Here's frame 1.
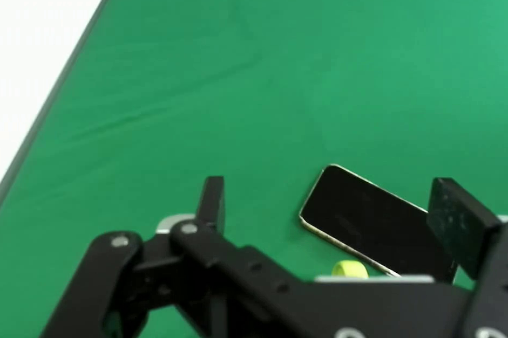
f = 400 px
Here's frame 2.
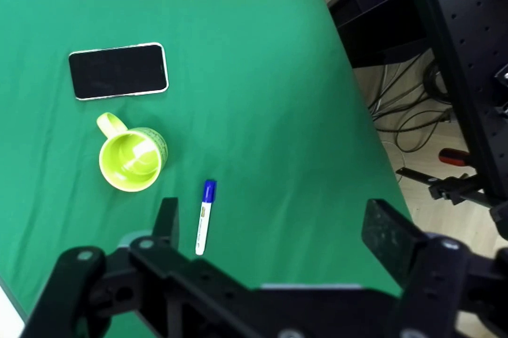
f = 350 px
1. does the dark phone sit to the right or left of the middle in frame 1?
right
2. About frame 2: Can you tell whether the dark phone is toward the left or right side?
left
